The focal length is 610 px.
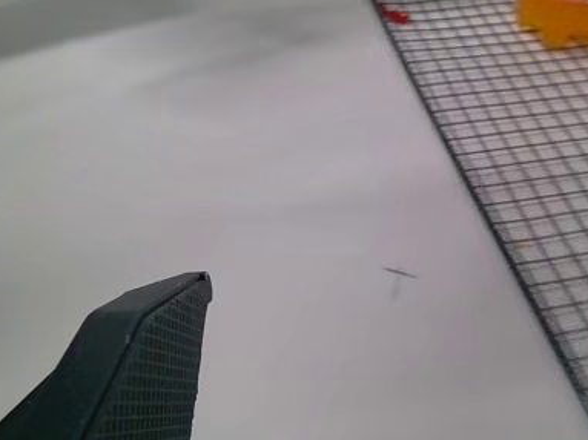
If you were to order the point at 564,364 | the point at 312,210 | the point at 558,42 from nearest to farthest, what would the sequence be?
the point at 564,364 → the point at 312,210 → the point at 558,42

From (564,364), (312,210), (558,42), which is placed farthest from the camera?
(558,42)

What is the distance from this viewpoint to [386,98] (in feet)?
1.136

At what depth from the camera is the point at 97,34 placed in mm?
404

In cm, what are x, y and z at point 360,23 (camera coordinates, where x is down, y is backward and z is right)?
(-13.0, -40.4, 4.5)

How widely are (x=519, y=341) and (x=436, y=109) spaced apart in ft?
0.509

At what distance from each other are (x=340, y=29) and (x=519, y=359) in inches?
10.03

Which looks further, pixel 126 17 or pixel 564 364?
pixel 126 17

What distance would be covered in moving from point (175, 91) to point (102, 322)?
0.970 feet

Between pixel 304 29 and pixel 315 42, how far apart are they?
0.054 feet

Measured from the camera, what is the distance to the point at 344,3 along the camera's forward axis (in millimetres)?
421

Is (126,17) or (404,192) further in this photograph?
(126,17)

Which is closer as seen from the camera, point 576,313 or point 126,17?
point 576,313

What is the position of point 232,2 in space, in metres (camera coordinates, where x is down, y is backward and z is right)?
(-0.148, -0.426, -0.041)

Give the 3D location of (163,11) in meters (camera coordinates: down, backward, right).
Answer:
(-0.139, -0.420, -0.086)

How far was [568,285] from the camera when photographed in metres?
0.248

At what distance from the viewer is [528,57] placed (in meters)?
0.371

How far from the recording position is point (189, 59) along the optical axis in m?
0.379

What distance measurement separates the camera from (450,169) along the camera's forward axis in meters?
0.302

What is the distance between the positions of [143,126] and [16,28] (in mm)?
148

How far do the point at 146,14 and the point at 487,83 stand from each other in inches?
9.00

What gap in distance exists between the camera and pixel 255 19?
410 millimetres

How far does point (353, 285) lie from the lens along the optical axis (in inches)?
9.96
